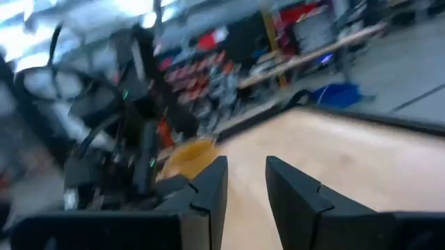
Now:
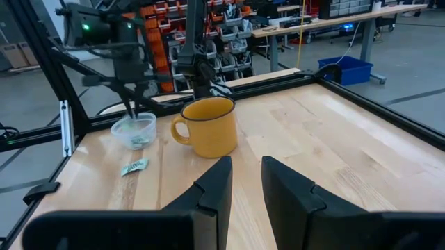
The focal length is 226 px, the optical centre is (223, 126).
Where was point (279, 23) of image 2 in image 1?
[259, 71]
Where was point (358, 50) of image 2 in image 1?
[340, 76]
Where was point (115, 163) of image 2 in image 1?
hidden
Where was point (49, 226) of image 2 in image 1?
on the gripper
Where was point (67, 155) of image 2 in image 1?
hidden
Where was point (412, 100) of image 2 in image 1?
[407, 106]
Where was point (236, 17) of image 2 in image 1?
[217, 76]
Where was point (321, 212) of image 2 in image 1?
on the gripper
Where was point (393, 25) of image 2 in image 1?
[366, 48]
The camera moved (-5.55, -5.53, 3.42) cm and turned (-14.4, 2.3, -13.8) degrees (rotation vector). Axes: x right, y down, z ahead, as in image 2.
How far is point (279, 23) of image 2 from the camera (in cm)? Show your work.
Match in image 1: (259, 71)
Lens distortion: small
Without the rotation = (259, 71) rotated by (14.4, -2.3, 13.8) degrees = (273, 17)
Shift in x = 273 - 279 = -6 px, too small to triangulate
Estimated depth: about 229.2 cm
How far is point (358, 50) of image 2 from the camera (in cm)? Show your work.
Match in image 1: (340, 76)
Lens distortion: small
Without the rotation = (340, 76) rotated by (14.4, -2.3, 13.8) degrees = (353, 45)
Shift in x = 353 - 358 = -5 px, too small to triangulate
Estimated depth: about 339.5 cm
